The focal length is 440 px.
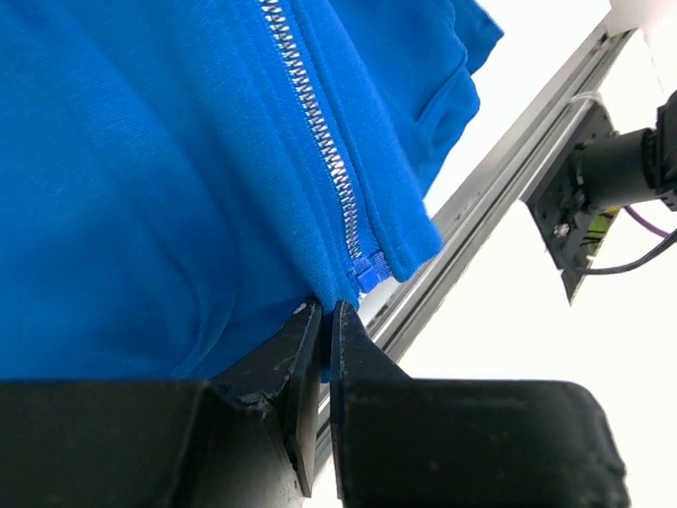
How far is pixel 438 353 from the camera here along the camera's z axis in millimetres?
275

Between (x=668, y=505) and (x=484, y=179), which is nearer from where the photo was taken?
(x=484, y=179)

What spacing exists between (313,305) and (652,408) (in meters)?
0.53

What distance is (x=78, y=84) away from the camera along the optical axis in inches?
5.38

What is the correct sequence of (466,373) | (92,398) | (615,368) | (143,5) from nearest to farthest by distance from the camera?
(92,398)
(143,5)
(466,373)
(615,368)

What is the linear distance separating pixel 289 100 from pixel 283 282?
0.06m

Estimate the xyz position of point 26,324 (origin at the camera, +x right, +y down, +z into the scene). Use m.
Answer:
(-0.097, 0.022, 0.137)

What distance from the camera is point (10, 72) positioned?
0.432 feet

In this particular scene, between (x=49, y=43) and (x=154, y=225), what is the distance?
0.06 metres

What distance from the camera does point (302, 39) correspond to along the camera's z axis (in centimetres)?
14.4

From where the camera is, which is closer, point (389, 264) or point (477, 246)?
point (389, 264)

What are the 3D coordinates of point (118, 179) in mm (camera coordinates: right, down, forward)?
(-72, -24, 144)

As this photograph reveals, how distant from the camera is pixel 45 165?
5.36 inches

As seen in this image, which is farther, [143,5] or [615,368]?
[615,368]

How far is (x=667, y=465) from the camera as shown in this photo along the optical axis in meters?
0.49

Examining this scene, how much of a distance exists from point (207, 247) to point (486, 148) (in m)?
0.26

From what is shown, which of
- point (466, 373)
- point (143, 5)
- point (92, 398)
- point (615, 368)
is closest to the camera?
point (92, 398)

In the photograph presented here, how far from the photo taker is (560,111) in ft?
1.42

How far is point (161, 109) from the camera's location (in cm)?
14.4

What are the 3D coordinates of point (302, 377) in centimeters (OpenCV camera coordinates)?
(-0.7, 2.3, 8.3)

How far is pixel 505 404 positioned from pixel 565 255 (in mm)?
397

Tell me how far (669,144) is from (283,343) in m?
0.37

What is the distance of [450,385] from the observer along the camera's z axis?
3.4cm
